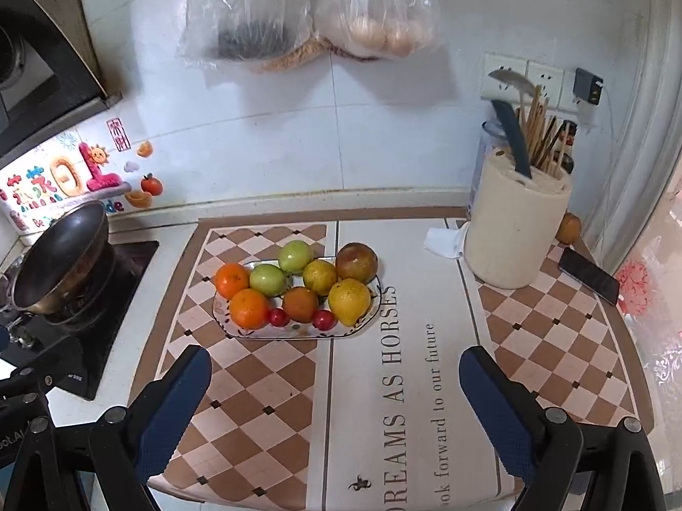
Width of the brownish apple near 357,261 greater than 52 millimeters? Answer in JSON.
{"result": true}
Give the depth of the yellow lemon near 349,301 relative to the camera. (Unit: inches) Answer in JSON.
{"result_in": 17}
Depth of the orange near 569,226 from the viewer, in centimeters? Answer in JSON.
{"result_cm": 52}
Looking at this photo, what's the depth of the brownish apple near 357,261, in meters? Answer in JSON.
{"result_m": 0.46}
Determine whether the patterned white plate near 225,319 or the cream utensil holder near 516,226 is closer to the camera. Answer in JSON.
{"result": "cream utensil holder"}
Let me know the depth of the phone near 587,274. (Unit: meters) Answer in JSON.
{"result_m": 0.47}
